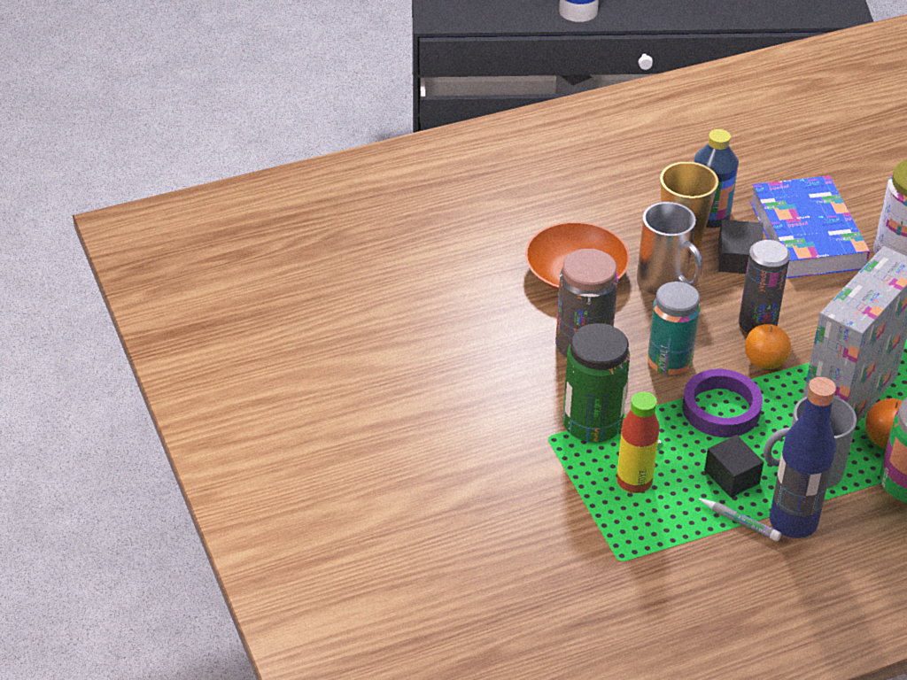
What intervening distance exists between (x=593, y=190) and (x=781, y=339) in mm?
437

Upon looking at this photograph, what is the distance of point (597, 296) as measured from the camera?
2.304m

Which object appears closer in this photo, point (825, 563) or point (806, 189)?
point (825, 563)

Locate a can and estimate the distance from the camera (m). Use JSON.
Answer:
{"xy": [763, 284], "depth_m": 2.363}

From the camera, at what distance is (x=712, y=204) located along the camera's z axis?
2567 millimetres

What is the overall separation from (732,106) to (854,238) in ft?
1.250

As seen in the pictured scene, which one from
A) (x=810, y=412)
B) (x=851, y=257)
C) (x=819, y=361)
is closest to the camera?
(x=810, y=412)

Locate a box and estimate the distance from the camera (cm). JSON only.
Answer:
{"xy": [864, 333], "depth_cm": 214.9}

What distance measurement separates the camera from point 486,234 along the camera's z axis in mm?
2583

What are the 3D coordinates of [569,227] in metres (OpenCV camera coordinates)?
(0.166, -0.161, 2.553)

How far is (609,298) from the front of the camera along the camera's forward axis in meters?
2.320

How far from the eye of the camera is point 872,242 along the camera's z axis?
8.459 feet

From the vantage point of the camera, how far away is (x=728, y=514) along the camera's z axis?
2.188 metres

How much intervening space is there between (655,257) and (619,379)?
293 mm

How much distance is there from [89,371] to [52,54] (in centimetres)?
109.7

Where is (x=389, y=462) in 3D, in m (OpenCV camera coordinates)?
(-0.081, 0.155, 2.259)

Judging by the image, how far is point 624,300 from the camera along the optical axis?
2.483 metres

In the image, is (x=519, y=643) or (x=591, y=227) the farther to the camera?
(x=591, y=227)

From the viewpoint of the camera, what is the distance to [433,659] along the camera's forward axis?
204.0 cm
